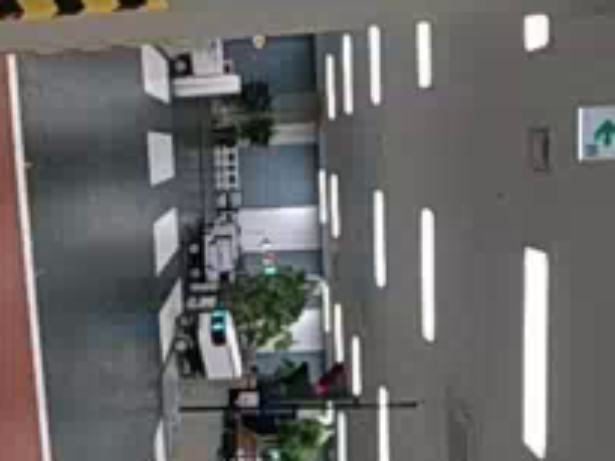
point 266,239 range from camera	37.6 feet
camera-to-point 152,91 distance	22.6 feet
point 459,323 depth from viewpoint	18.9 feet
lens-to-point 122,170 distance	16.8 feet
point 435,161 z-depth	20.4 feet
